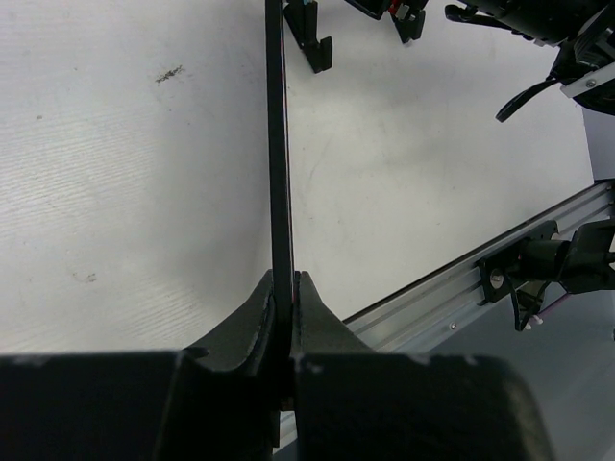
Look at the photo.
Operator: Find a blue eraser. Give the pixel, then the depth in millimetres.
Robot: can't see any blue eraser
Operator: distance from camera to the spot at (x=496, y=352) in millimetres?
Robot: around 564 millimeters
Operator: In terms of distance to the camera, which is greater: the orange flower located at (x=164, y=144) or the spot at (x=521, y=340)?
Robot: no orange flower visible
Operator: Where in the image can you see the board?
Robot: (x=280, y=143)
